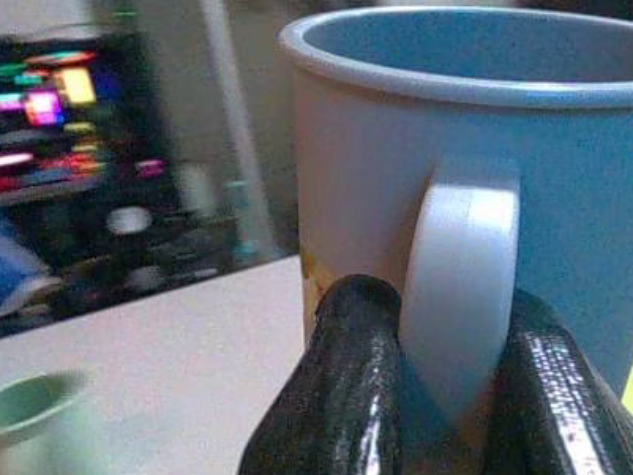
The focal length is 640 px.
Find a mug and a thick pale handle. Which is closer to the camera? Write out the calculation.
Mug: pixel (32, 434), depth ≈ 39.3 cm
Thick pale handle: pixel (463, 256), depth ≈ 7.5 cm
Depths: 7.5 < 39.3
Answer: thick pale handle
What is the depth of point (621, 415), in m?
0.066
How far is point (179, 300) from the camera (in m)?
0.791
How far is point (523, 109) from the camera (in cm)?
8.6
